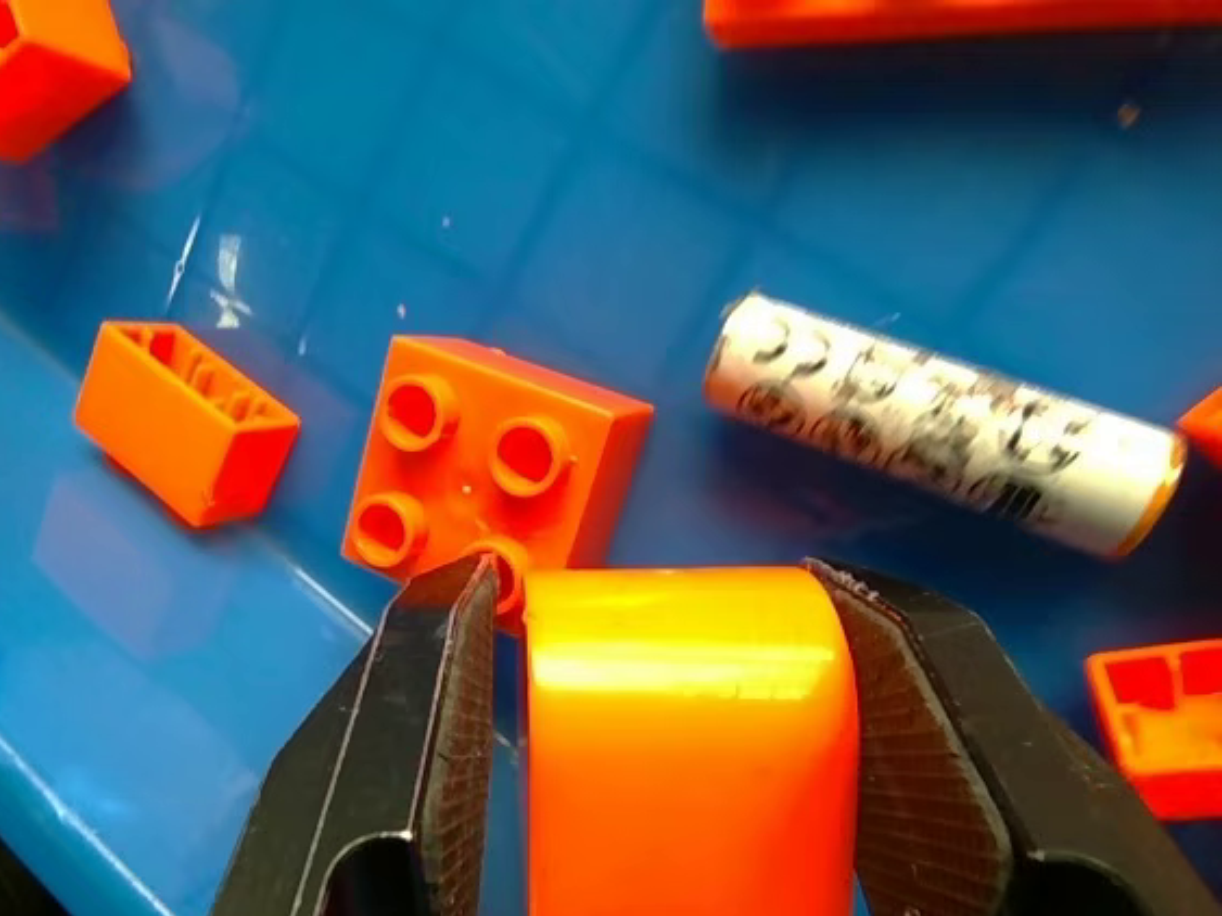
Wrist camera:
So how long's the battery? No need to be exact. Approx. 51 mm.
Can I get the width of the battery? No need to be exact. Approx. 15 mm.
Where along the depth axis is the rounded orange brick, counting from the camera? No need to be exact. Approx. 82 mm.
